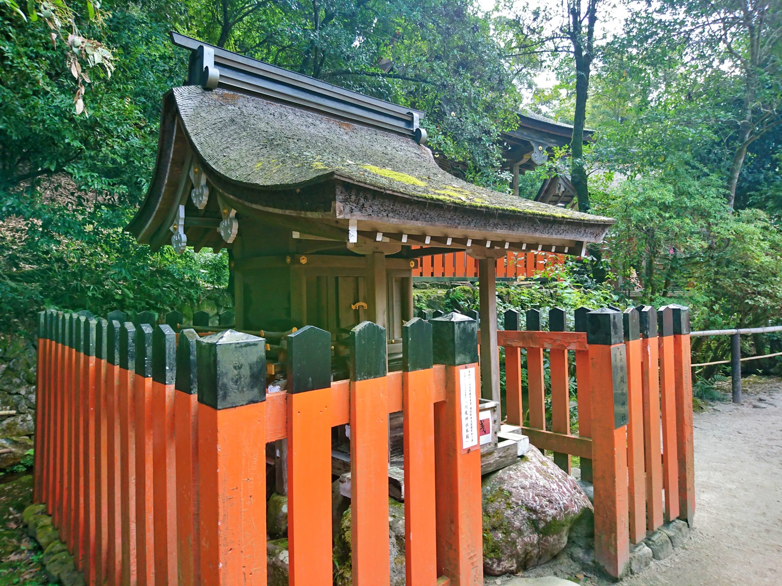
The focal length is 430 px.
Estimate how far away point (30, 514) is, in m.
3.564
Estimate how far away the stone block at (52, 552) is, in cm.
299.4
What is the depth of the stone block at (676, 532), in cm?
304.3
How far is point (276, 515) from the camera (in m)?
3.080
